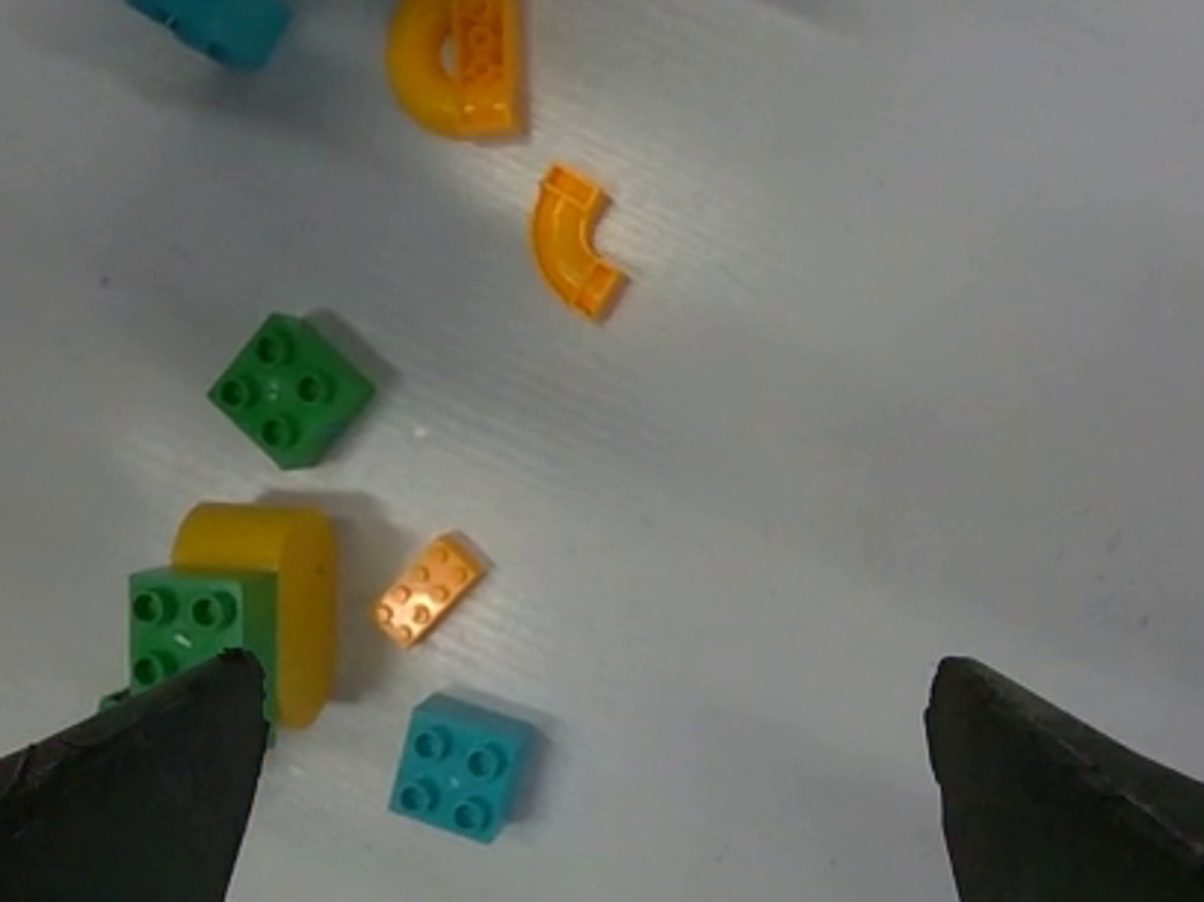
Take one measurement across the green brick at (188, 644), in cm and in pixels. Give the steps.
True span ≈ 3.6 cm
Endpoints: (128, 644), (276, 644)
Span in pixels = 276 - 128 = 148 px
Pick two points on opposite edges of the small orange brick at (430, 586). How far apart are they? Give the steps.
True span ≈ 3.7 cm
Endpoints: (386, 635), (472, 541)
Span in pixels = √((472 - 386)² + (635 - 541)²) = 127 px
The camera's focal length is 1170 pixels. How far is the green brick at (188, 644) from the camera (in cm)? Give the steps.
Distance = focal length × true span / span in pixels = 1170 × 3.6 / 148 = 28.5 cm
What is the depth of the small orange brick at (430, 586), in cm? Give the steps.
Distance = focal length × true span / span in pixels = 1170 × 3.7 / 127 = 34.1 cm
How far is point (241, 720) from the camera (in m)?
0.14
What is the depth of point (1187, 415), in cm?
30.2
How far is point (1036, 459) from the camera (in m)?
0.31
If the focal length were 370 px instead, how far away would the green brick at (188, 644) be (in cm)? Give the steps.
Distance = focal length × true span / span in pixels = 370 × 3.6 / 148 = 9.0 cm
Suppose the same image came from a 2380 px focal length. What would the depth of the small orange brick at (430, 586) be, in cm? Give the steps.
Distance = focal length × true span / span in pixels = 2380 × 3.7 / 127 = 69.3 cm
